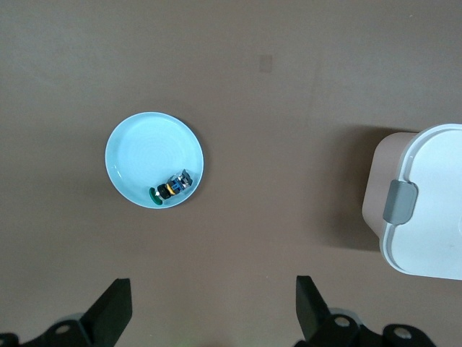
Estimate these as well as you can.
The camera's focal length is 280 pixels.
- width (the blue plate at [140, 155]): 19 centimeters
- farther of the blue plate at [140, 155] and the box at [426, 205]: The blue plate
